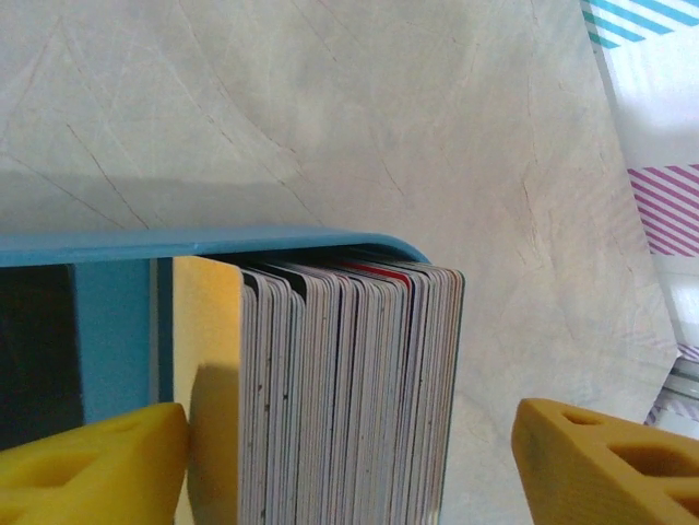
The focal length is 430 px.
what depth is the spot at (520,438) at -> Around 91 mm.
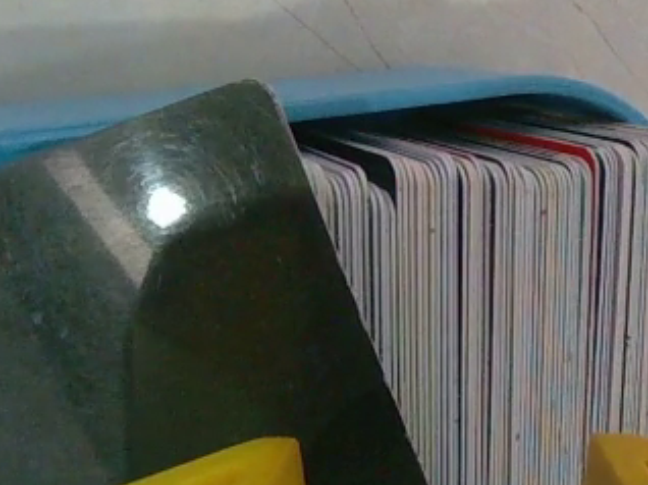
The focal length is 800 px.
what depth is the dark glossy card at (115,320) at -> Around 88 mm.
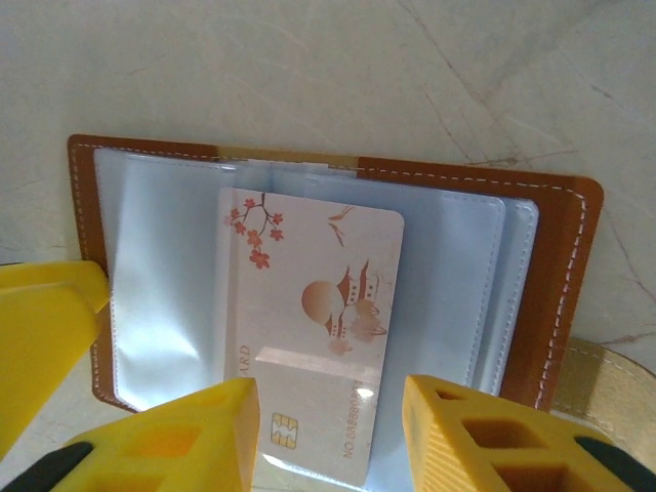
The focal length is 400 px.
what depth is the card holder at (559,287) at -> Around 100 mm.
